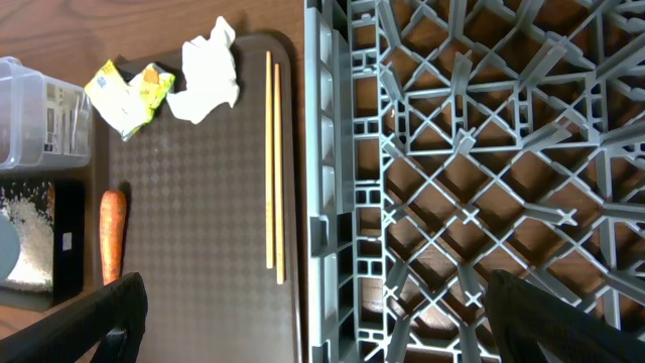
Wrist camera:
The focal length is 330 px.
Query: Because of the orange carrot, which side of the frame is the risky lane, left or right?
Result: left
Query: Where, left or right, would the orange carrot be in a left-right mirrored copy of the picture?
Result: right
